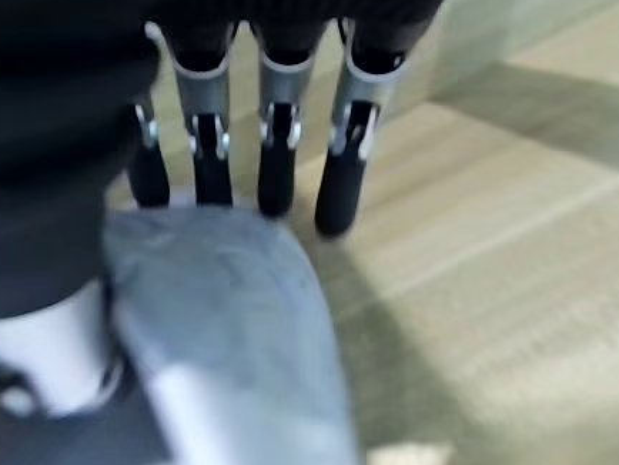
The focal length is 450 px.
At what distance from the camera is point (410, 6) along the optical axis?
7.6 centimetres

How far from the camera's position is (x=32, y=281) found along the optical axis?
62 mm

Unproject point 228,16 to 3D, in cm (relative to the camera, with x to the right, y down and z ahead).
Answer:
(-1.2, -3.3, 6.8)

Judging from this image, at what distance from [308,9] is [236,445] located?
0.076 metres

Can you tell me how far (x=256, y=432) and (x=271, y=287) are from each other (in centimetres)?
3.7

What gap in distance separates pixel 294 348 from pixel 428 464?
3.6 centimetres

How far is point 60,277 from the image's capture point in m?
0.065

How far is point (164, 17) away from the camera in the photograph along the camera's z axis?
64 mm

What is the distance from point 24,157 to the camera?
50mm

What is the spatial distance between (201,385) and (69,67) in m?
0.062

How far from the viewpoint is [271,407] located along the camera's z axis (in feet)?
0.300

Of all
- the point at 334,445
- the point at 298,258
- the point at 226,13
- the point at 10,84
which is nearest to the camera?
the point at 10,84

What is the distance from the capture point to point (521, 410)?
10.0 cm

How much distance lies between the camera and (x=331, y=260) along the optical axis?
0.168 m

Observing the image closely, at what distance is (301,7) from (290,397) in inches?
2.91

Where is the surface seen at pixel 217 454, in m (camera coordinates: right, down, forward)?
(-0.017, 0.041, 0.081)

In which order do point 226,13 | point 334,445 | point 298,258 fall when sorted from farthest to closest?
point 298,258, point 334,445, point 226,13

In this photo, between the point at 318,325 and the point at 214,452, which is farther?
the point at 318,325

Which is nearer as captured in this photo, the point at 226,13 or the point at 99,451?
the point at 226,13

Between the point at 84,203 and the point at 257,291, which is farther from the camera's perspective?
the point at 257,291

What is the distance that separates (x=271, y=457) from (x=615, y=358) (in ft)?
0.248

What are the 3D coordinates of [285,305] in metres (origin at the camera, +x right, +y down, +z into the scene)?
(-0.006, 0.018, 0.112)

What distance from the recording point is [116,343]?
0.285ft
